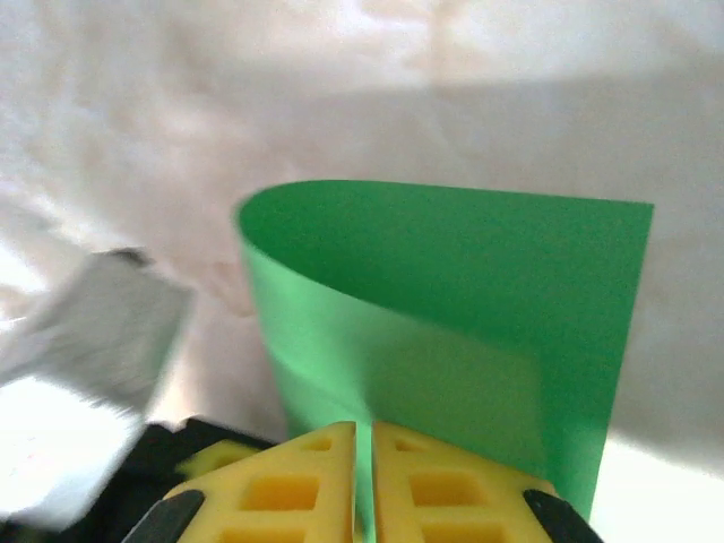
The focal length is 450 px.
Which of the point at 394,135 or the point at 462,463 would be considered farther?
the point at 394,135

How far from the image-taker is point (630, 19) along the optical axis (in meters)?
0.081

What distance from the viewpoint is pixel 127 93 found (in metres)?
0.200

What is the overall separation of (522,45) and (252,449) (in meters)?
0.141

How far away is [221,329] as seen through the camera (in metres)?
0.186

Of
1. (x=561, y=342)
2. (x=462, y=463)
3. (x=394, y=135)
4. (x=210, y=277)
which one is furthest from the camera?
(x=210, y=277)

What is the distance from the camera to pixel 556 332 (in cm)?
9.4

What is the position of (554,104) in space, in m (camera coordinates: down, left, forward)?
(-0.036, -0.040, 0.092)

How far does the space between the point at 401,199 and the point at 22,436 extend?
0.094 m

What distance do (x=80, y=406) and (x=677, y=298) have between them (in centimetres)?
11.3

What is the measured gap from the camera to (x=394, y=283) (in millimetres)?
111

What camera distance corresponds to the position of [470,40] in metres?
0.100

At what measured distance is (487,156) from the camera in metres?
0.103

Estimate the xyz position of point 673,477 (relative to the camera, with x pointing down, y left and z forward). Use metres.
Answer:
(0.041, -0.064, 0.090)

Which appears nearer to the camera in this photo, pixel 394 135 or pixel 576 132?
pixel 576 132

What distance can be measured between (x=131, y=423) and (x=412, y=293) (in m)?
0.066

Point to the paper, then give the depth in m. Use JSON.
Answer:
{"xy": [453, 294], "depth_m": 0.105}

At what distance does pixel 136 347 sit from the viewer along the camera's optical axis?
85 mm
